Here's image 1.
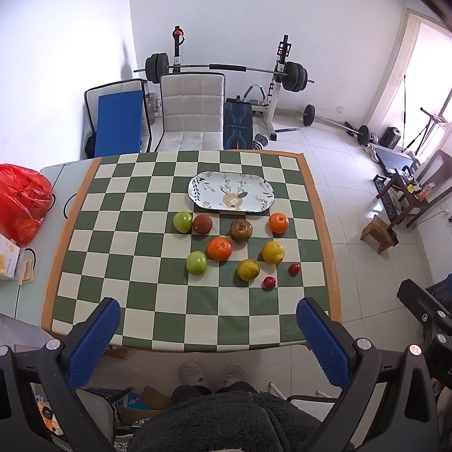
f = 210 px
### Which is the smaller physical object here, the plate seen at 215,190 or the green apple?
the green apple

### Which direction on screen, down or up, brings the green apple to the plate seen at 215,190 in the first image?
up

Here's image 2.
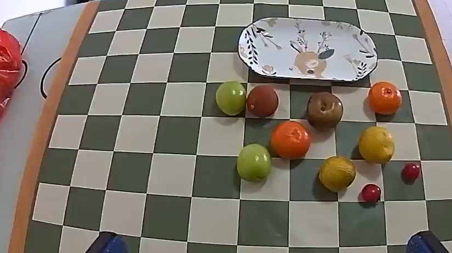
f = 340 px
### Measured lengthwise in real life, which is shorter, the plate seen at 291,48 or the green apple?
the green apple

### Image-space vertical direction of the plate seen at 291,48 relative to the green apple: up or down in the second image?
up

